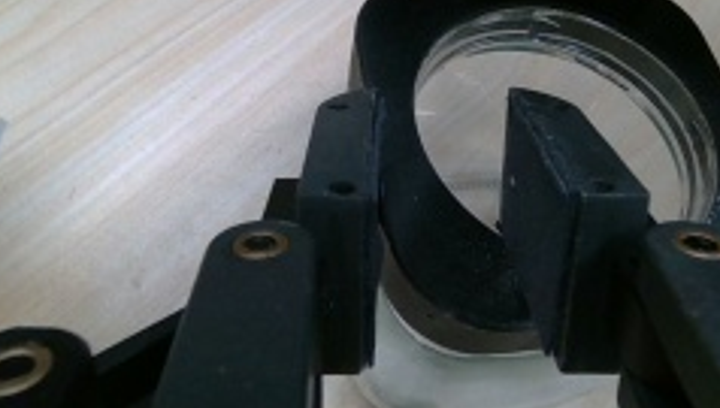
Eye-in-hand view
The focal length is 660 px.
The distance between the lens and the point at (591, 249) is 79 millimeters.
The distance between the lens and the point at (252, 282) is 68 millimeters.
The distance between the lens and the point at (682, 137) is 116 millimeters.
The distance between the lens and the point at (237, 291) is 67 millimeters.
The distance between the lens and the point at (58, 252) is 182 millimeters.
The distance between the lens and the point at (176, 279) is 182 millimeters.
